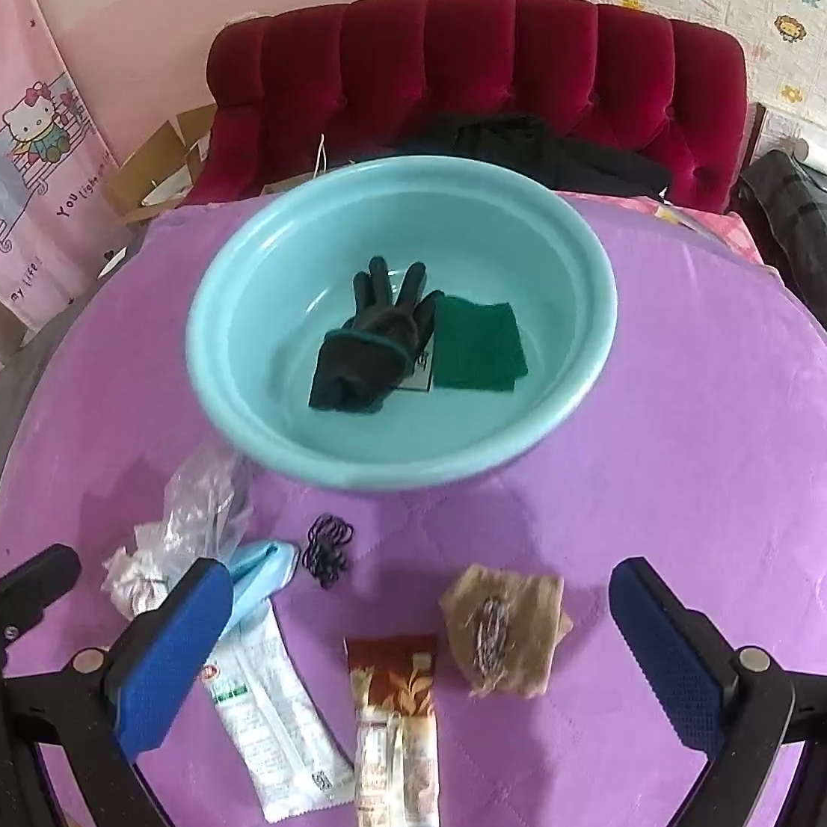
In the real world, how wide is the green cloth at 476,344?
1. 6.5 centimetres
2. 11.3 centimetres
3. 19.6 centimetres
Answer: 1.
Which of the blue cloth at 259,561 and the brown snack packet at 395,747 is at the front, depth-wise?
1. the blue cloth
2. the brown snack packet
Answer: 2.
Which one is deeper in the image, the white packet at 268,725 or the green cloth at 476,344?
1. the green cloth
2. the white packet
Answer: 1.
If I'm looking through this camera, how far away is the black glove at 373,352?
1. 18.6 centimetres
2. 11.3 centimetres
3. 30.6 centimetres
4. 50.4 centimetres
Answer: 3.
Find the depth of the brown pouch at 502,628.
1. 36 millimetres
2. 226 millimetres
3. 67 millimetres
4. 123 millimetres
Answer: 2.
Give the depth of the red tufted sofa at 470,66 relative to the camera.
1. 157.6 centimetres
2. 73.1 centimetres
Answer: 2.
